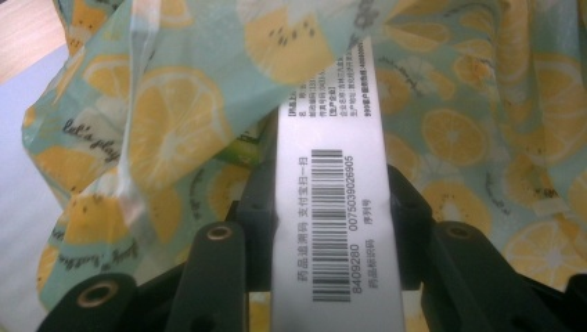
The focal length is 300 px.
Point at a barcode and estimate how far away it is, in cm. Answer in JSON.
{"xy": [331, 275], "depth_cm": 6.4}
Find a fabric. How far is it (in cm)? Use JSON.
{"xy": [182, 67], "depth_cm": 8.4}
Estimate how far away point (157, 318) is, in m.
0.060
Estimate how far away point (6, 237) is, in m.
0.170
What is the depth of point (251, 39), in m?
0.081
